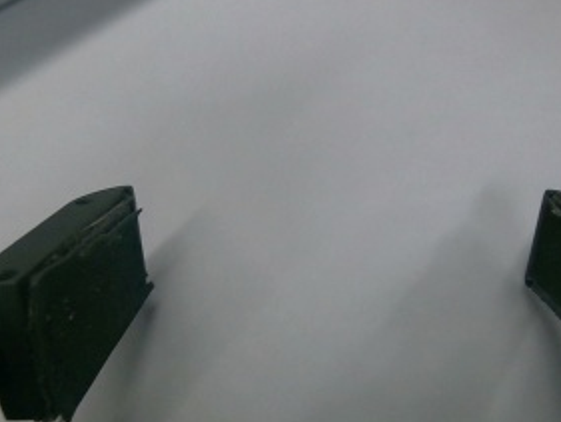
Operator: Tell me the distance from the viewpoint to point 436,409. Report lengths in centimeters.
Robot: 8.9 centimeters
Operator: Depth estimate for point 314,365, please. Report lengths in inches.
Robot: 3.7 inches
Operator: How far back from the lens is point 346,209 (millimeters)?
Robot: 110 millimeters
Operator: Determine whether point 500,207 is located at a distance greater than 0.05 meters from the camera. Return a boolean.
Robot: true
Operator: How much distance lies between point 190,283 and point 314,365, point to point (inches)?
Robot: 1.4 inches
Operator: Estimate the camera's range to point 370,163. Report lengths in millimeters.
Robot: 115 millimeters
